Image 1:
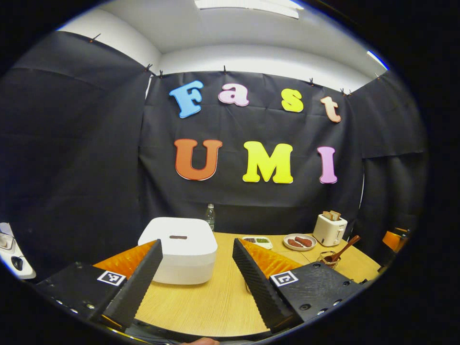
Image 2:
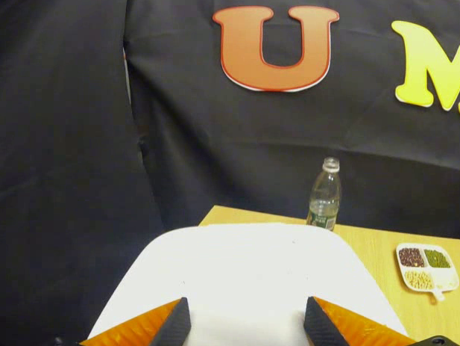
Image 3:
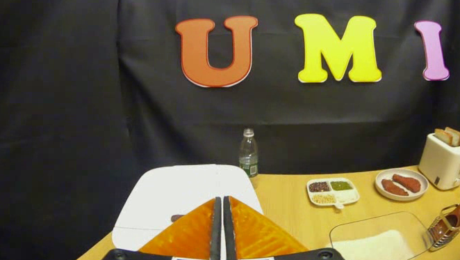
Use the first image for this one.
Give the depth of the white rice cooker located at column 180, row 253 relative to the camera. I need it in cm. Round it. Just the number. 32
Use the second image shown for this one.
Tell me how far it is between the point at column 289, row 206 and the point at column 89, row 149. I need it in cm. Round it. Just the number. 61
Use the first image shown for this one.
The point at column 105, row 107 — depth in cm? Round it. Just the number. 61
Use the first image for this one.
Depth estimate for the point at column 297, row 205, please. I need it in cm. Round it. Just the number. 94
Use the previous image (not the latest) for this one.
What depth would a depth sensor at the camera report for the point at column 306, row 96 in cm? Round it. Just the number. 55
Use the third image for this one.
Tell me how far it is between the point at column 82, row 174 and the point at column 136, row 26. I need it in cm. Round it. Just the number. 72
